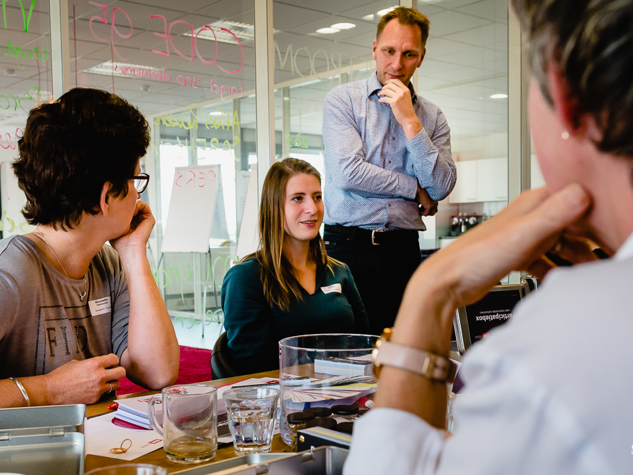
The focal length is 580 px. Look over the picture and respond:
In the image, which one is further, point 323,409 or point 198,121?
point 198,121

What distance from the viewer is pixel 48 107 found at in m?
1.56

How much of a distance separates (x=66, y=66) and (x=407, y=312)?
9.42ft

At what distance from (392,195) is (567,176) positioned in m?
1.97

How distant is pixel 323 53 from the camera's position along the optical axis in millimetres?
4078

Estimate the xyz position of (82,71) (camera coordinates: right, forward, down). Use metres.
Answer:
(-1.27, 3.13, -0.90)

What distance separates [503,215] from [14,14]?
116 inches

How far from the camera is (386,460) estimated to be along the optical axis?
523 mm

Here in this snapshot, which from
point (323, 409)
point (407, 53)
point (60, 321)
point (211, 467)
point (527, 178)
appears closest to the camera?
point (211, 467)

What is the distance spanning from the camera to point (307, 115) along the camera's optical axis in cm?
399

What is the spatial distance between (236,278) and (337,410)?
121 centimetres

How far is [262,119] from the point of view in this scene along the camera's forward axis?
12.7ft

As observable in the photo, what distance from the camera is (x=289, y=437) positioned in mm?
1052

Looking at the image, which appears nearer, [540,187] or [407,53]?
[540,187]

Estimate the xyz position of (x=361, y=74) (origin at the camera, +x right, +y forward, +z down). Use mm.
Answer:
(331, 4251, -1202)

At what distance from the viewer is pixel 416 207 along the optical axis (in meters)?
2.66

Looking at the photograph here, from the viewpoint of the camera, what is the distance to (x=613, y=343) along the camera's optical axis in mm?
420

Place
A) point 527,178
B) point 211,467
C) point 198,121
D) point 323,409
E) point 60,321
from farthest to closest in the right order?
point 527,178 > point 198,121 > point 60,321 > point 323,409 > point 211,467

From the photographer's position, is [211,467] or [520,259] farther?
[211,467]

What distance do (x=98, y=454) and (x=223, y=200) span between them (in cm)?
311

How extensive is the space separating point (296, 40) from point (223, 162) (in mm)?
967

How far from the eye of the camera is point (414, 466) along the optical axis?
513 mm

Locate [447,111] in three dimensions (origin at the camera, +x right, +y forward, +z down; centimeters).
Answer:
(111, 487, -107)
